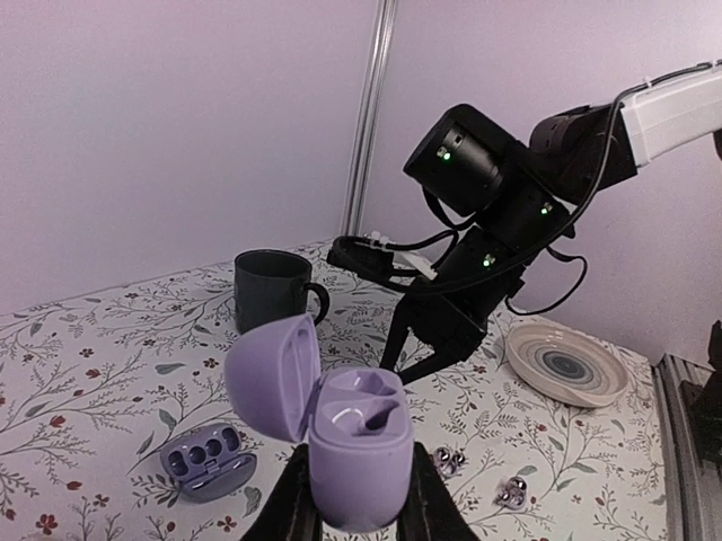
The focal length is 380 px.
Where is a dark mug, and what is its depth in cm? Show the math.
Location: (272, 291)
Endpoints: (233, 292), (309, 289)
Span in pixels = √((309 - 233)² + (292 - 289)²) = 76 px
Physical span ≈ 8.7 cm
Distance = focal length × physical span / span in pixels = 380 × 8.7 / 76 = 43.5 cm
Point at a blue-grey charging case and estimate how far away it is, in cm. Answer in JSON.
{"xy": [205, 457], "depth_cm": 23.6}
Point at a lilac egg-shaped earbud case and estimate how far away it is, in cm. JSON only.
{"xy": [359, 445], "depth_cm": 6.0}
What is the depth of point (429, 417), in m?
0.352
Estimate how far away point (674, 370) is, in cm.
49.0
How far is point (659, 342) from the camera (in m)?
0.556
